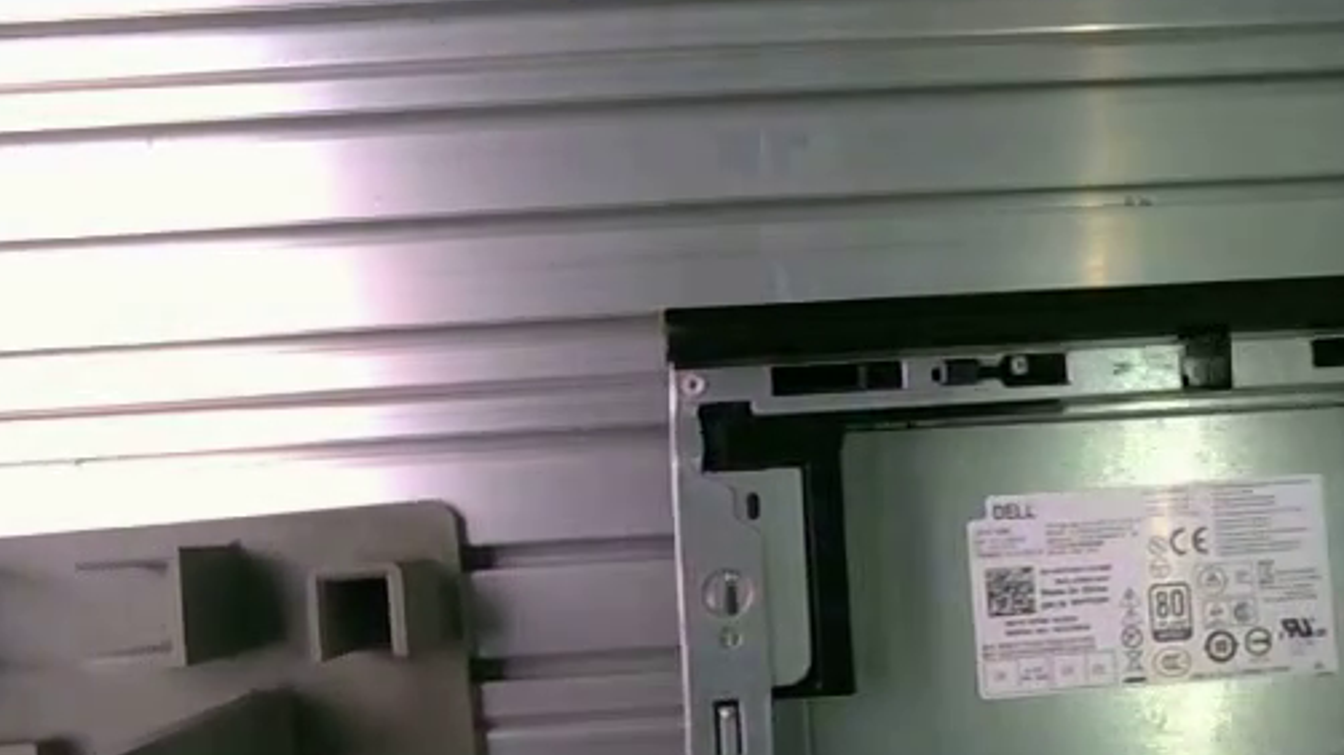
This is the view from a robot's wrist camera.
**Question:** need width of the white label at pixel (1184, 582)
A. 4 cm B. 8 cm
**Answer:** A.

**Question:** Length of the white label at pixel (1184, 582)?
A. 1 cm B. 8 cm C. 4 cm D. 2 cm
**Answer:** B.

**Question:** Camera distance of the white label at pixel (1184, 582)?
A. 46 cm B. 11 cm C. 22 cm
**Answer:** C.

